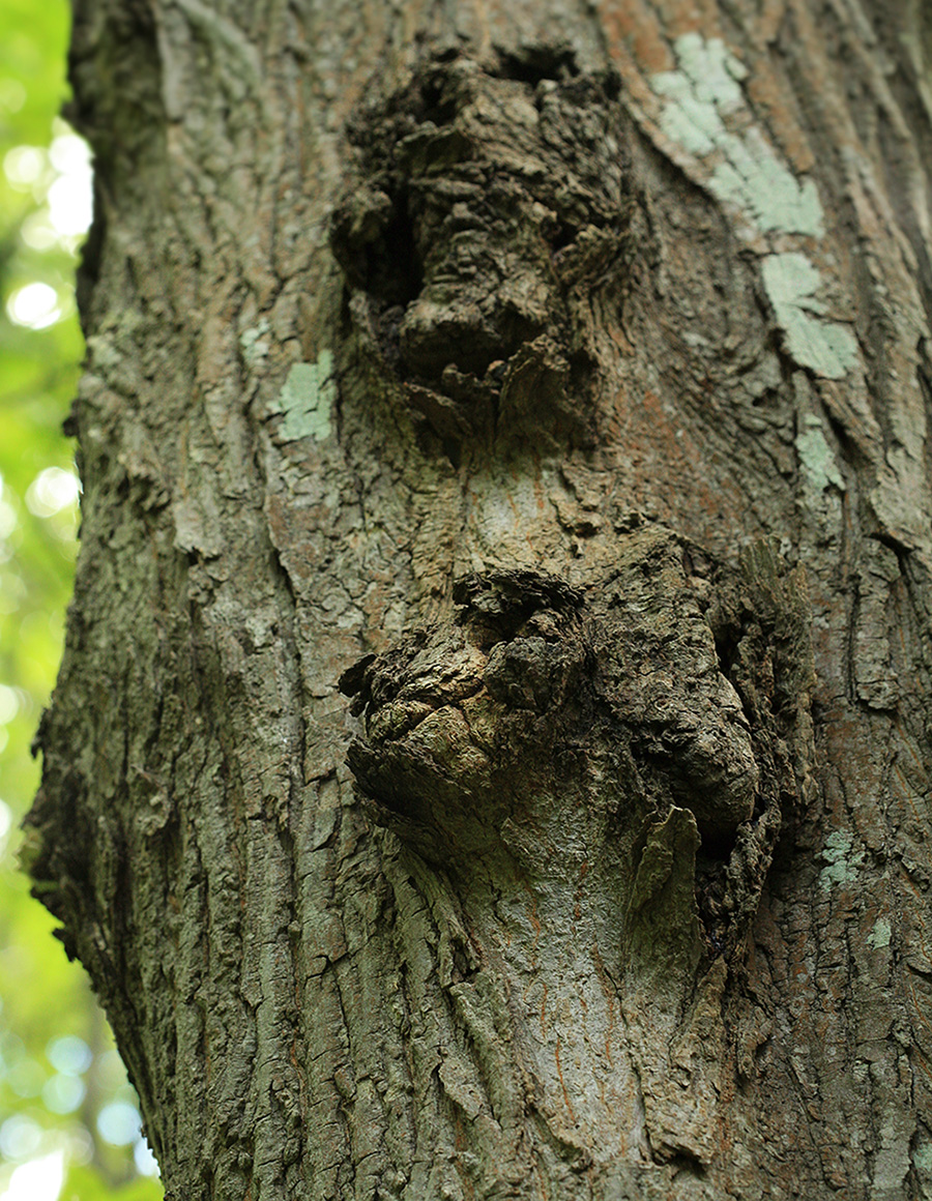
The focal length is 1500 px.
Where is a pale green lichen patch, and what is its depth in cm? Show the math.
Position in the image: (733, 149)
Opposite edges: (675, 44), (812, 235)
Apparent span = √((812 - 675)² + (235 - 44)²) = 235 px
Physical span ≈ 8.9 cm
Depth = focal length × physical span / apparent span = 1500 × 8.9 / 235 = 56.8 cm
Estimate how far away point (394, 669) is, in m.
0.416
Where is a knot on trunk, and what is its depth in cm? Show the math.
Position in the image: (596, 726)
Opposite edges: (348, 751), (806, 704)
Apparent span = √((806 - 348)² + (751 - 704)²) = 460 px
Physical span ≈ 12.6 cm
Depth = focal length × physical span / apparent span = 1500 × 12.6 / 460 = 41.1 cm
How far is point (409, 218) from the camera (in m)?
0.502
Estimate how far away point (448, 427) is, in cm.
48.0
